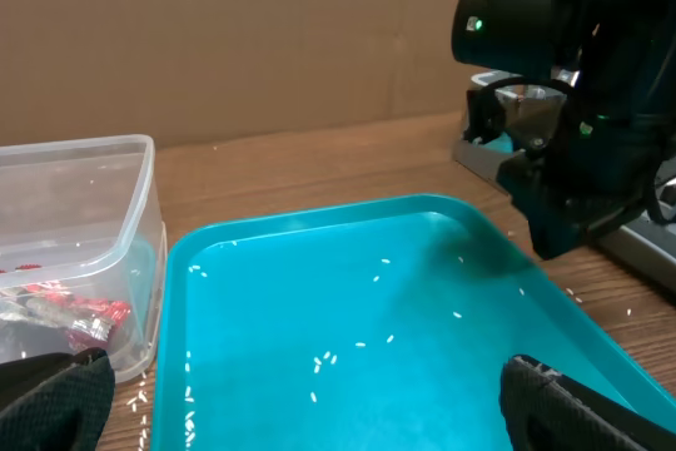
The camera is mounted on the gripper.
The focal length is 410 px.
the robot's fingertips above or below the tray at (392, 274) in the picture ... below
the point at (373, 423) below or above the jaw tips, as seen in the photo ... below
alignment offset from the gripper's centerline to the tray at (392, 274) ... 7.2 centimeters to the right; 11.9 centimeters down
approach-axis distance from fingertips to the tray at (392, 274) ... 22.5 centimeters
